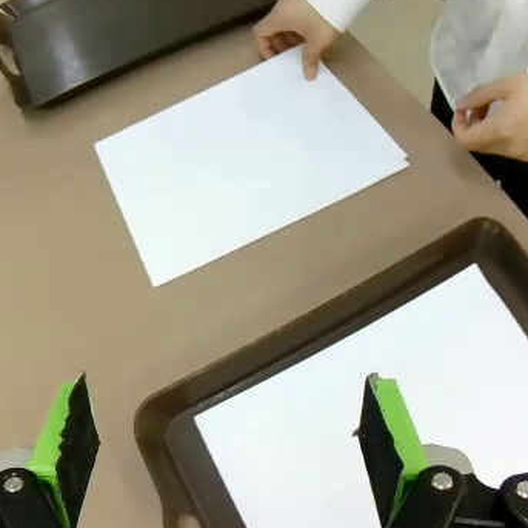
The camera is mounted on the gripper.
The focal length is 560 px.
<question>Is the white sheet near (x=264, y=150) more than 200 mm in width? (yes/no)</question>
<answer>Yes.</answer>
<question>Which of the white sheet near (x=264, y=150) and the dark brown handled tray near (x=179, y=462) is at the front, depth-wise? Reply in plain English.</question>
<answer>The dark brown handled tray.</answer>
